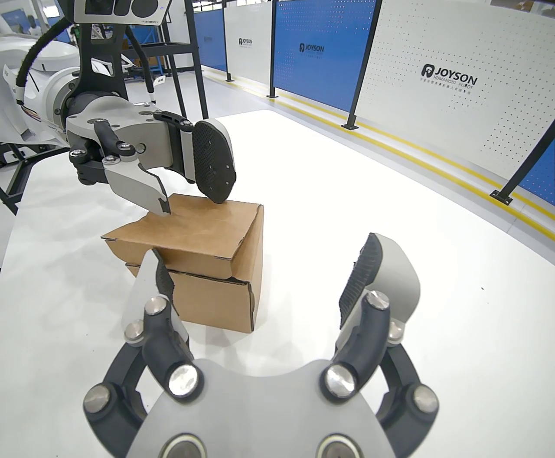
Q: How far is it from the surface at (301, 245) over to the small brown carton at (207, 225) (cm)?
A: roughly 14 cm
Q: Give me the depth of the surface at (242, 14). Report lengths in cm.
A: roughly 270 cm
Q: If you stretched a string from the surface at (431, 151) straight to the surface at (377, 114), how long would it be (cm)?
A: roughly 61 cm
Q: Distance between the surface at (234, 34) and the surface at (242, 14) please
Report lengths in cm.
A: roughly 34 cm
Q: in the picture how much farther away the surface at (234, 34) is than the small brown carton at (207, 225)
Report lengths in cm.
A: roughly 286 cm
Q: how much further back is the surface at (431, 151) compared to the surface at (301, 245)
Report lengths in cm.
A: roughly 155 cm
Q: Work out whether the surface at (474, 422) or the surface at (377, 114) is the more distant one.
A: the surface at (377, 114)
Q: How far does the surface at (57, 207) lie from the point of view of this shot (cm)?
A: roughly 31 cm
